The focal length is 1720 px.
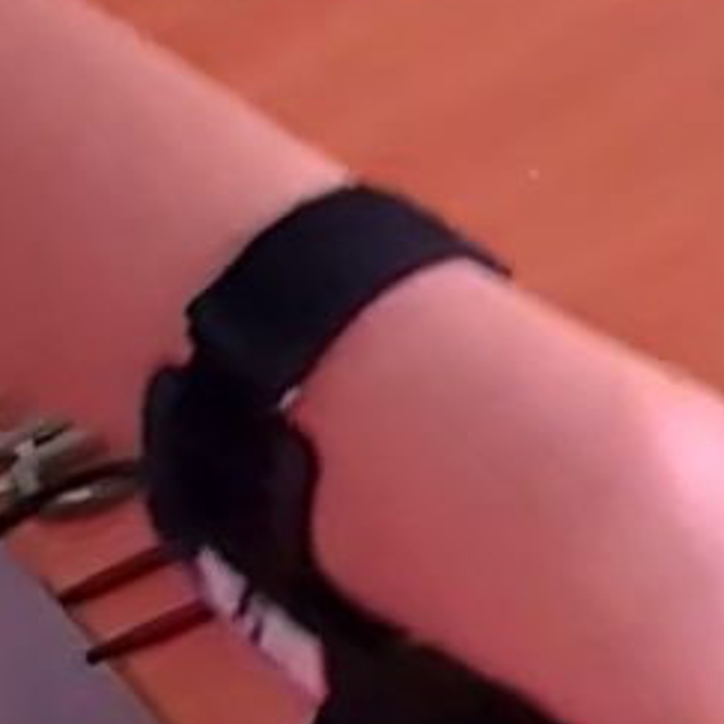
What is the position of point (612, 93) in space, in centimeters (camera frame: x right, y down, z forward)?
(14.5, -15.6, 100.7)

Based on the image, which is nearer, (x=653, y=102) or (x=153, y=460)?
(x=153, y=460)

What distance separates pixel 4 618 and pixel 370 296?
2.452 feet

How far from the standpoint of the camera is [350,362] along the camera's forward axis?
0.938 feet

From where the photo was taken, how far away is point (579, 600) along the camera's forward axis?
0.273 m

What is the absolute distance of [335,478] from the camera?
0.951 ft

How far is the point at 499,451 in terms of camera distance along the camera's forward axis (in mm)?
276

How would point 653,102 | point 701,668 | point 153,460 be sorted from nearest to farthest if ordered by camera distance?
point 701,668, point 153,460, point 653,102

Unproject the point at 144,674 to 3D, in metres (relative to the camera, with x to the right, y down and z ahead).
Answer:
(-0.097, 0.139, 0.771)

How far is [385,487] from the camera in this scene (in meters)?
0.286

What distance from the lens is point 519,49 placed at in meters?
1.031

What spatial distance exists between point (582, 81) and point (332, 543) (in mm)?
756

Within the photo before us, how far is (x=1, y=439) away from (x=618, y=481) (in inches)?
23.45

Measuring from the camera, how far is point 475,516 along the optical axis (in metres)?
0.279

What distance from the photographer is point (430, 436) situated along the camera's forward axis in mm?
280

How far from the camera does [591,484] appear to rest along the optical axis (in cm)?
27.0

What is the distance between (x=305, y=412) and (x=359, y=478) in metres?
0.014

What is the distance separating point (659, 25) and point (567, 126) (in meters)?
0.119

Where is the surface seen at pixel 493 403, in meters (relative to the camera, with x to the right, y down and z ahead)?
(0.021, 0.007, 0.276)

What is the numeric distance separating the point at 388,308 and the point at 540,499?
0.042m

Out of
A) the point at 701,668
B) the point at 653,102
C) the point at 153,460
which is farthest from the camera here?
the point at 653,102
